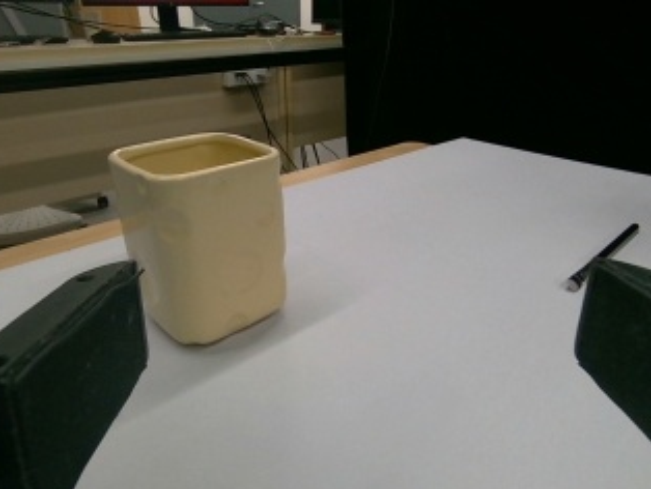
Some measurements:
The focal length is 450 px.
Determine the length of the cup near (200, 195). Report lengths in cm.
About 13.3 cm.
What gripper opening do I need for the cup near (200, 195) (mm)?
About 94 mm.
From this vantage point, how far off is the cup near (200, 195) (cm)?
About 23.0 cm.
